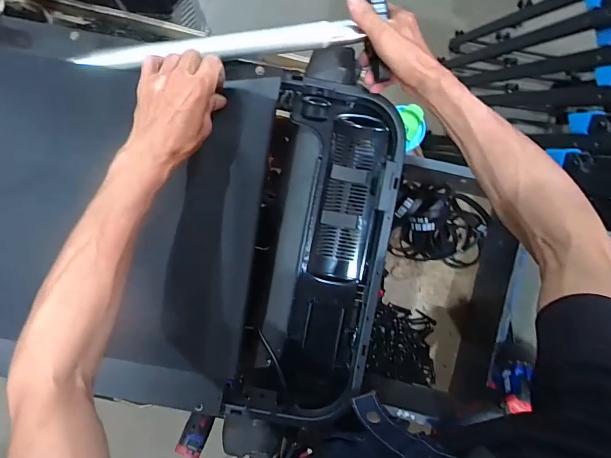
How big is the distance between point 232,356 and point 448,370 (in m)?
0.563

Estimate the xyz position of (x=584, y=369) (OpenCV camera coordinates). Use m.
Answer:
(0.213, 0.108, 0.317)

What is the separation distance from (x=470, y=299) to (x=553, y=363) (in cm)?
59.4

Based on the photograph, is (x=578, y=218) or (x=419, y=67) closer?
(x=578, y=218)

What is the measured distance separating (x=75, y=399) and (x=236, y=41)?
451 millimetres

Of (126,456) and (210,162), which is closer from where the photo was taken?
(210,162)

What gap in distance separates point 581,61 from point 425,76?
49.8 cm

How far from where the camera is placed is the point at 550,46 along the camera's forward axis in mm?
846

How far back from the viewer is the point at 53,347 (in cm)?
32.8

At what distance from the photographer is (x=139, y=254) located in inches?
21.26

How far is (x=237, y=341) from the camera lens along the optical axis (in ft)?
1.815

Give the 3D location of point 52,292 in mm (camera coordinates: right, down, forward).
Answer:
(-222, 56, 341)

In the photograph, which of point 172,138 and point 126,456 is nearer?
point 172,138

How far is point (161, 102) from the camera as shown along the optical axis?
1.375ft

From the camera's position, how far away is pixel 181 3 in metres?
1.147

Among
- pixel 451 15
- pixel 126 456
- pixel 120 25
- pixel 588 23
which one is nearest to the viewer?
pixel 588 23

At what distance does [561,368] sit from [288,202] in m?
0.390

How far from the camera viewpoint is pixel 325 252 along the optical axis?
0.604 m

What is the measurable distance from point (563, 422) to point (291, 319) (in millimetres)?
350

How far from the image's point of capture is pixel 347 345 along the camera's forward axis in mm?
610

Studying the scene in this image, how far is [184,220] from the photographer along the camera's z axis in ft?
1.755

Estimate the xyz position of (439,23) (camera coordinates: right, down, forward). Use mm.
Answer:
(486, -748, 1485)

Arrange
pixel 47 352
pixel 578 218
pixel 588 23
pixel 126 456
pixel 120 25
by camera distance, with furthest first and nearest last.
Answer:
pixel 126 456, pixel 120 25, pixel 588 23, pixel 578 218, pixel 47 352
